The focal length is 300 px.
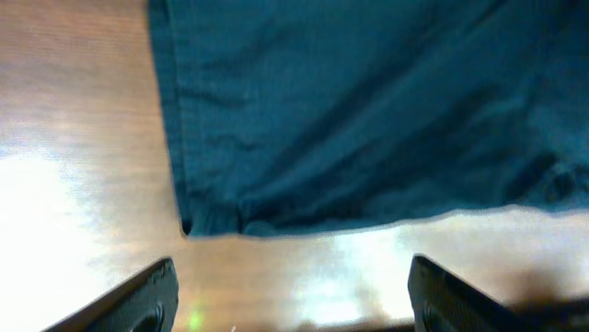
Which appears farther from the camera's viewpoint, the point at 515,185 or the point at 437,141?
the point at 515,185

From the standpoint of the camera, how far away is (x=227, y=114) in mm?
193

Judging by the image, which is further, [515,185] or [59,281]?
[515,185]

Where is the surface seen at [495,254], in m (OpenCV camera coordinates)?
(0.220, 0.095, 0.325)

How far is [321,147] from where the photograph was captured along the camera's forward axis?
0.218 m

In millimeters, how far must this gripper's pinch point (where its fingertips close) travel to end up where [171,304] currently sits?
38

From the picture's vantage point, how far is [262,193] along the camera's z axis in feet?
0.741

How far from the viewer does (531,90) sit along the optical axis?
0.767ft

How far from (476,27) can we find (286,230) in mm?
196

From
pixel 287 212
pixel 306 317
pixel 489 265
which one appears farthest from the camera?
pixel 489 265

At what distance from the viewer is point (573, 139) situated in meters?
0.262

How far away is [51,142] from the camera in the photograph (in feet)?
0.586

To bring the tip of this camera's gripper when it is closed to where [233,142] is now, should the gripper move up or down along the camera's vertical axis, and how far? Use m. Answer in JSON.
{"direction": "up", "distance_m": 0.050}

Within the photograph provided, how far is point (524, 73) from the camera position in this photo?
0.225 m

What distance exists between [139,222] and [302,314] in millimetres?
185

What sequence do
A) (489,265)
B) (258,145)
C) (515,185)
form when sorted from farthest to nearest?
(489,265) → (515,185) → (258,145)

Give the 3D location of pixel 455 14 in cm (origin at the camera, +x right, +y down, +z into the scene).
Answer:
(10.5, -10.0, 19.4)

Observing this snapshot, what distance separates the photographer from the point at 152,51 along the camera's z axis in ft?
0.549

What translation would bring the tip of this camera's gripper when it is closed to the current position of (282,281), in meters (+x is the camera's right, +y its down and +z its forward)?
(-0.011, 0.072, 0.181)

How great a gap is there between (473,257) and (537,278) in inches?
4.95

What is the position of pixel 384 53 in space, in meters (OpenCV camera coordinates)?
(0.058, -0.075, 0.195)

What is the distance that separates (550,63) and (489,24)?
0.228 feet

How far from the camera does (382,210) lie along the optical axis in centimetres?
24.6

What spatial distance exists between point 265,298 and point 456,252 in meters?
0.200

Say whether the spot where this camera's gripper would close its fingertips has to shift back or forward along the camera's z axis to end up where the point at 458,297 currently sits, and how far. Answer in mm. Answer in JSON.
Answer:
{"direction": "back", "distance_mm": 28}

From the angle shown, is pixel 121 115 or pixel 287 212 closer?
pixel 121 115
